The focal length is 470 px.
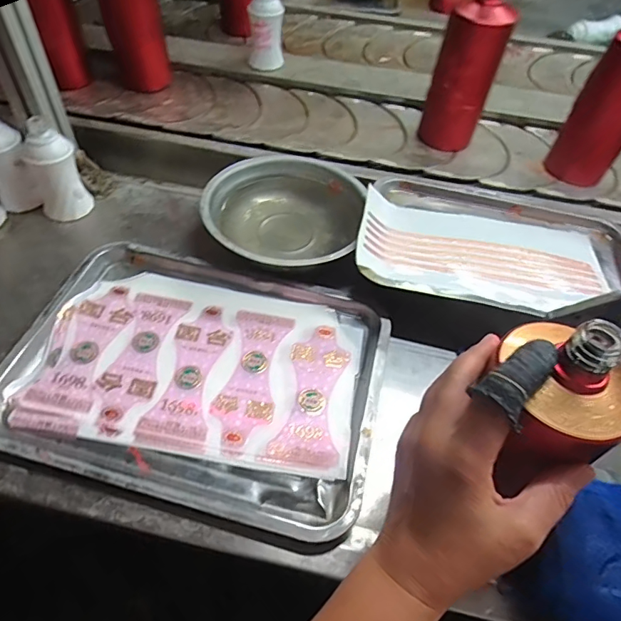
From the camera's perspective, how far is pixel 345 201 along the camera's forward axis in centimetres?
60.2

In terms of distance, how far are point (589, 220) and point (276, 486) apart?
49.2 centimetres

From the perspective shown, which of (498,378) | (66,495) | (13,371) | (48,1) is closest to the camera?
(498,378)

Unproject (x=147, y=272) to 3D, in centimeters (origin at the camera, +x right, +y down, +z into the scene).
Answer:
(-18.4, -4.3, 52.6)

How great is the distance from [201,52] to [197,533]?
818mm

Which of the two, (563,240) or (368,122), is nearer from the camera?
(563,240)

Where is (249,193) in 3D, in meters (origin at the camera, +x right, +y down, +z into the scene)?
(-0.079, -0.150, 0.601)

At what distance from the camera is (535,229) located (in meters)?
0.572

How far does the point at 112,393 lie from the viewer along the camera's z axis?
1.421 ft

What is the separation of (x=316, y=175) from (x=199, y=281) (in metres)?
0.216

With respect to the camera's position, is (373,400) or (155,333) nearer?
(373,400)

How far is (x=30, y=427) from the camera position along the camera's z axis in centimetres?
40.6

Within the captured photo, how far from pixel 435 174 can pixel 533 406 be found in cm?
44.4

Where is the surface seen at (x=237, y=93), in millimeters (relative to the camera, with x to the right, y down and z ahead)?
(-120, -353, 764)

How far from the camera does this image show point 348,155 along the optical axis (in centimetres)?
66.3

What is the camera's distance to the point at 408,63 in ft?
2.838

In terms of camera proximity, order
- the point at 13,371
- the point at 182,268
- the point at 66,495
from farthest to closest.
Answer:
the point at 182,268, the point at 13,371, the point at 66,495

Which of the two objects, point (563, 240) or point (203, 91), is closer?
point (563, 240)

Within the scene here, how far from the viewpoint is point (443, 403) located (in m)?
0.282

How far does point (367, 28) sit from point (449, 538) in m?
0.983

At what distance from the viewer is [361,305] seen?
0.504 metres

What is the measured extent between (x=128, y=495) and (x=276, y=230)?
344 millimetres

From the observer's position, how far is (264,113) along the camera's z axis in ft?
2.435
